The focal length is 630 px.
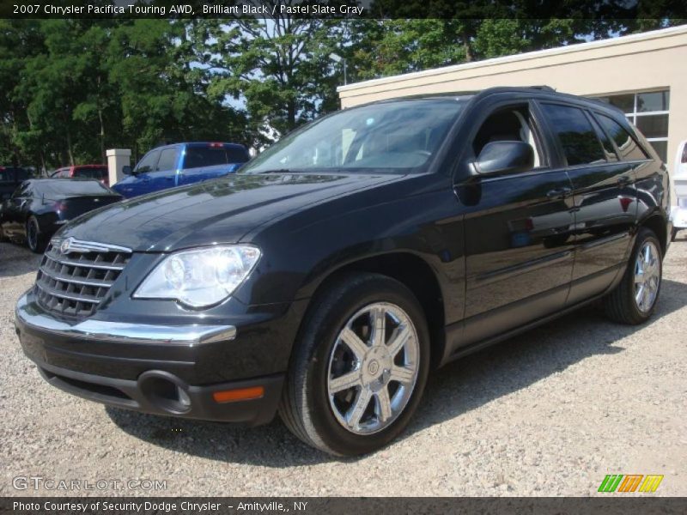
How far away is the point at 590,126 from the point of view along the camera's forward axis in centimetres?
454

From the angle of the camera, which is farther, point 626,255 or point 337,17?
point 337,17

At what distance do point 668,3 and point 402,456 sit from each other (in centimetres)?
3085

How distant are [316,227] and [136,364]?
90 cm

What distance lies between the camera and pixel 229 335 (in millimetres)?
2359

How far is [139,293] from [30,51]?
33.6m

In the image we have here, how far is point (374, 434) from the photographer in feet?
9.34

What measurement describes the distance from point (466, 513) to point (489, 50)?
30.4 m

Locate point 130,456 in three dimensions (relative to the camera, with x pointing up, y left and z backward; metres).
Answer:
(-0.92, 0.98, -2.90)

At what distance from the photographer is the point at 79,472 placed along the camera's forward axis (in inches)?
109

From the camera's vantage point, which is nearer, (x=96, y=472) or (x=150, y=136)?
(x=96, y=472)

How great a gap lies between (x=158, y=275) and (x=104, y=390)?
0.57m

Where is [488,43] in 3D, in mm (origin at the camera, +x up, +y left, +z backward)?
(10243, -6918, -30125)

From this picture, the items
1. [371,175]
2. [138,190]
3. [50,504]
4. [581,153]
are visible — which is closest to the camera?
[50,504]

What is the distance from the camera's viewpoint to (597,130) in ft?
15.2

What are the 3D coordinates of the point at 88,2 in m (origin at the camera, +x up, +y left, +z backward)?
(12.40, 12.40, -30.58)

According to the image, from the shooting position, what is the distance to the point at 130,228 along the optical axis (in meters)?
2.75

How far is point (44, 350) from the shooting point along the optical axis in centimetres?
272

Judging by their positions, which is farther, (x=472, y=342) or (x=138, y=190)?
(x=138, y=190)

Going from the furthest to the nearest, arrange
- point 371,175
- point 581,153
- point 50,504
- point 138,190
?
point 138,190 → point 581,153 → point 371,175 → point 50,504

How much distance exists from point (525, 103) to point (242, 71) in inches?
1067

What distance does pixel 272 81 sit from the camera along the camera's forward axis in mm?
29203

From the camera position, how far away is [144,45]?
94.2ft
